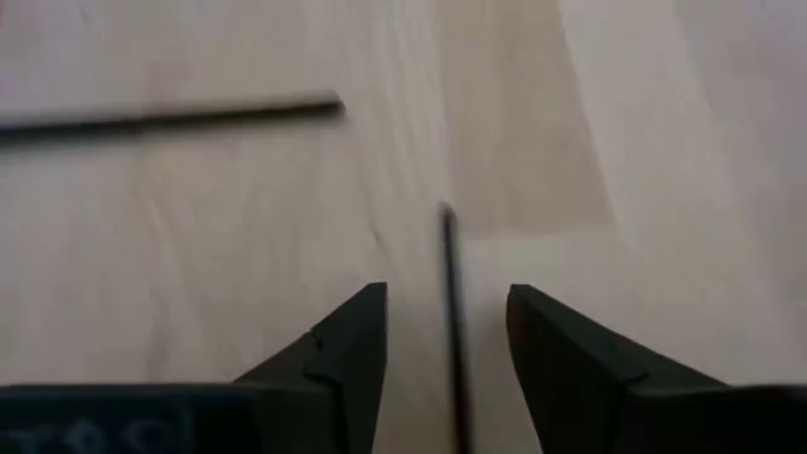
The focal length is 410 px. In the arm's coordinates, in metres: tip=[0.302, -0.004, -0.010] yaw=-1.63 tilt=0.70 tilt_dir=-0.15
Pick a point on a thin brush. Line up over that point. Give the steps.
Thin brush: at (450, 290)
Going straight down, the gripper lands at: (443, 302)
Error right in the image ~ 0.003 m
Error up in the image ~ 0.003 m
Image right, in the arm's axes = (cos(yaw), sin(yaw)) = (cos(-1.63), sin(-1.63)) = (-0.059, -0.998)
Image up, in the arm's axes = (-sin(yaw), cos(yaw)) = (0.998, -0.059)
Move = error right * image right + error up * image up = 0.003 * (-0.059, -0.998) + 0.003 * (0.998, -0.059) = (0.003, -0.003) m
Goal = tip + move = (0.302, -0.004) + (0.003, -0.003) = (0.305, -0.007) m
Distance to move = sqrt(0.003**2 + (-0.003)**2) = 0.004 m
Lined up before moving (within 0.02 m)? 0.004 < 0.02, so yes
